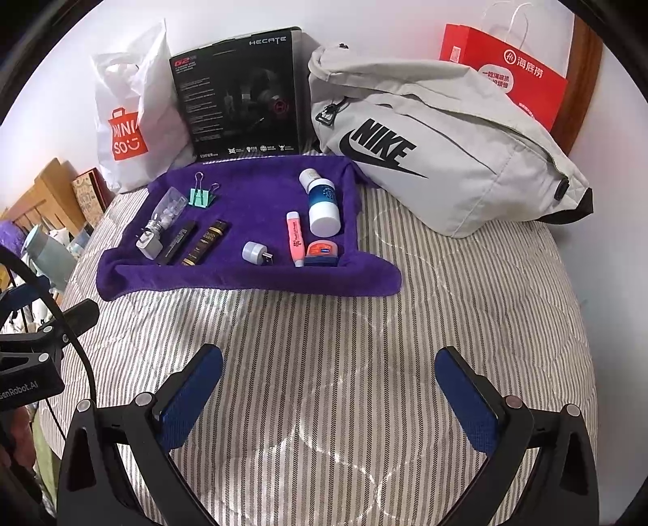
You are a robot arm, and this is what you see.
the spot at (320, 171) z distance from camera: 34.7 centimeters
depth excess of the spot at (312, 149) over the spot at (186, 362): 20.2 centimeters
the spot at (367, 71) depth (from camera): 23.9 centimeters
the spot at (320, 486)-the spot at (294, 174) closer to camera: the spot at (320, 486)
